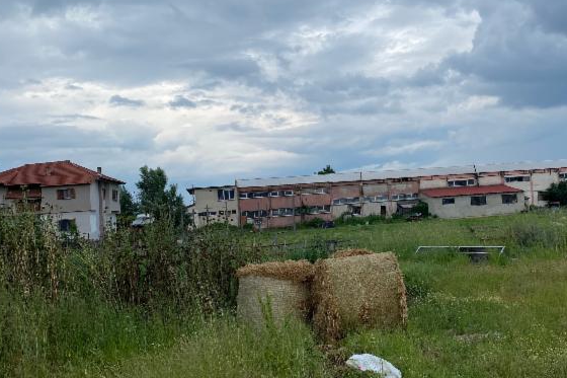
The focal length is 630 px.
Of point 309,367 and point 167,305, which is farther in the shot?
point 167,305

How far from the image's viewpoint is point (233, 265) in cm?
883

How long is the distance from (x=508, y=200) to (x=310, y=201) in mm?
16488

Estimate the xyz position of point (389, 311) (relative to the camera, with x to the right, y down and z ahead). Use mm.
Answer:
(1411, 1637, 8270)

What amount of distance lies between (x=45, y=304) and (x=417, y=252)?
10084 millimetres

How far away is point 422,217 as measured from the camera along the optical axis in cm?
4900

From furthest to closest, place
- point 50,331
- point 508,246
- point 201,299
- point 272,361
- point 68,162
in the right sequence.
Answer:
point 68,162 > point 508,246 > point 201,299 > point 50,331 > point 272,361

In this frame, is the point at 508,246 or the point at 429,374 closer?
the point at 429,374

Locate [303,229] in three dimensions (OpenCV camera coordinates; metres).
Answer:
(1.50, 3.04, 47.04)

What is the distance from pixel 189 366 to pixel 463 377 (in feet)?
8.56

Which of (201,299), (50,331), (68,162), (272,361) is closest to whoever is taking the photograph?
(272,361)

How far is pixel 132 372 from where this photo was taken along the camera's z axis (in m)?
5.36

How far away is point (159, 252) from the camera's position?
835 centimetres

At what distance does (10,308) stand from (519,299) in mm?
7126

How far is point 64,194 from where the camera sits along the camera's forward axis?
4307 centimetres

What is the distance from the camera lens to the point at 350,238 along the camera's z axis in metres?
22.0

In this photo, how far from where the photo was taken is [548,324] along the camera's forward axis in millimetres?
7995

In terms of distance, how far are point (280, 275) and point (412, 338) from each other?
182cm

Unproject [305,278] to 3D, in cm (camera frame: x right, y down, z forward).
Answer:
(28, 116, 813)

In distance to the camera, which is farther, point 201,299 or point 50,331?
point 201,299

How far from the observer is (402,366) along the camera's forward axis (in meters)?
6.19

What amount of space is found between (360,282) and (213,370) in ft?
11.4

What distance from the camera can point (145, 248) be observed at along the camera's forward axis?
8557mm
